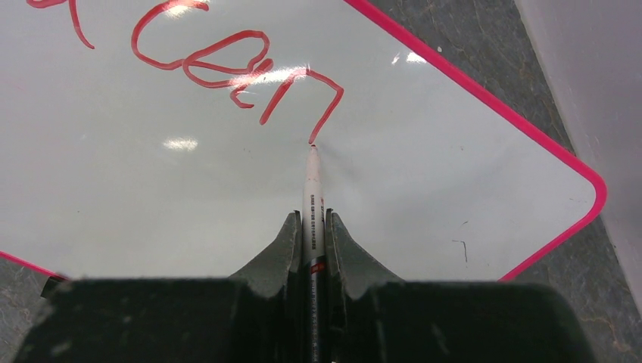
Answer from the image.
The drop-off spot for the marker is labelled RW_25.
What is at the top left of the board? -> Red handwritten strokes
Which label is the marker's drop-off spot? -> RW_25
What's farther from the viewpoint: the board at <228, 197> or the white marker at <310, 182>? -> board
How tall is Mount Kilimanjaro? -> Mount Kilimanjaro is about 5,895 metres tall.
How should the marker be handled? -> Grip it firmly and press the tip only lightly so it isn't damaged.
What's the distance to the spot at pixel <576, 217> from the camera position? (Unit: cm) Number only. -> 20.0
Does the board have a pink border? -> Yes, the board is edged in bright pink.
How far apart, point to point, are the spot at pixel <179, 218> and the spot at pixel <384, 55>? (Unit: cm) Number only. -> 17.1
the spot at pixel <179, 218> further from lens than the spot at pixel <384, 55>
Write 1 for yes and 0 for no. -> 1
